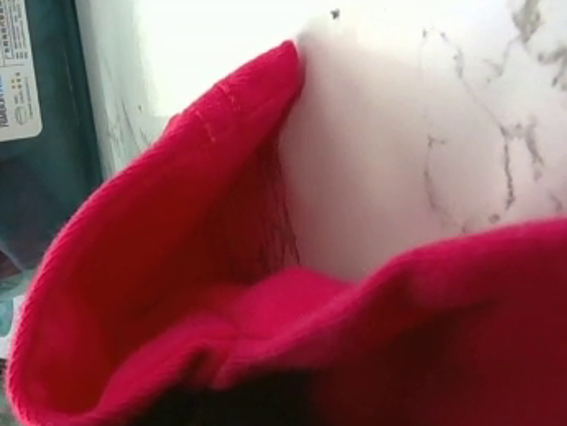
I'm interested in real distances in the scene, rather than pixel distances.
The estimated distance from point (152, 338) to point (416, 369) is 5.2 cm.
Out of point (321, 222) and point (416, 369), closest to the camera is point (416, 369).
Point (152, 338) has a depth from the camera of 11.6 cm.
The extra depth of point (250, 250) over point (559, 301) is 6.9 cm.
The real-world distance between point (559, 301) and point (217, 102) is approximately 6.2 cm.
Point (217, 102) sits 10.5 cm from the camera.
